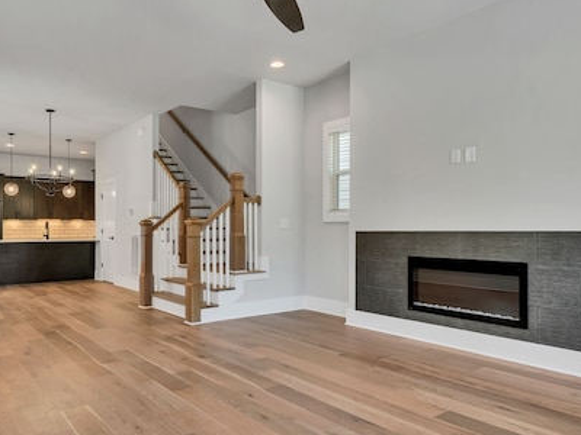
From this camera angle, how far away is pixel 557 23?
377cm

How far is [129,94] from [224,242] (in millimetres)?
2570

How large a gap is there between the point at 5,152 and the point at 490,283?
10798 millimetres

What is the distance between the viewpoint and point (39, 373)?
2.98 metres

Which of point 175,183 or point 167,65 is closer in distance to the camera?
point 167,65

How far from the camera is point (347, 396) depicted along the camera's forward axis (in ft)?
9.34

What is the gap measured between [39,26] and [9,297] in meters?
4.32

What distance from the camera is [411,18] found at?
4247mm

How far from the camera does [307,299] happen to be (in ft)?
19.5

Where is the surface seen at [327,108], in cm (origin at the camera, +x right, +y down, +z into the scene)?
(42, -135, 580)

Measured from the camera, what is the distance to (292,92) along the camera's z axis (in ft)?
19.7

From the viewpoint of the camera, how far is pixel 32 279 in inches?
324

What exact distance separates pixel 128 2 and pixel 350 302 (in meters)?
3.62

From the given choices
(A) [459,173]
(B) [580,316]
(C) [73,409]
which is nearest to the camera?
(C) [73,409]

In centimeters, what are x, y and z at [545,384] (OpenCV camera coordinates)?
(169, 114, 328)

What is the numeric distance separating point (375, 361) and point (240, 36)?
10.5 ft

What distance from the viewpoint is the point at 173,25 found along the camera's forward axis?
411cm

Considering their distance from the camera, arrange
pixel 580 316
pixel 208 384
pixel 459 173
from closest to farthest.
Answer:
pixel 208 384, pixel 580 316, pixel 459 173

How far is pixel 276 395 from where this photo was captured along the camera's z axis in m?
2.80

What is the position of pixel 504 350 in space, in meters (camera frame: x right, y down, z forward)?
(1.69, 1.08, 3.88)

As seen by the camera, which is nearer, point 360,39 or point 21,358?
point 21,358

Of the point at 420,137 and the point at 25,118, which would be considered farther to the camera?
the point at 25,118

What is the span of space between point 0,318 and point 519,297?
5262 mm
